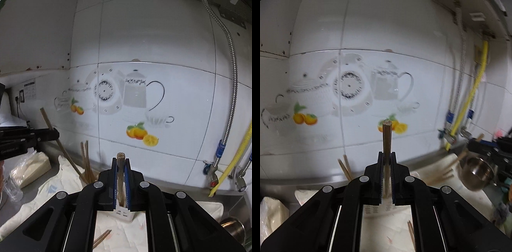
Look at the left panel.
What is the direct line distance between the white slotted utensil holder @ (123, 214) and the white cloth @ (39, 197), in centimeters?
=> 35.2
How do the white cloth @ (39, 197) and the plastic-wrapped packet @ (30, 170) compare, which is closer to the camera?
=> white cloth
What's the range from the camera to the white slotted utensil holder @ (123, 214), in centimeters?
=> 29.0
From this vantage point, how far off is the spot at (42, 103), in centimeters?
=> 47.5
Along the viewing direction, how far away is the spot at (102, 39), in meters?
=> 0.288
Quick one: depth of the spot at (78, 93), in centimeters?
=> 37.8
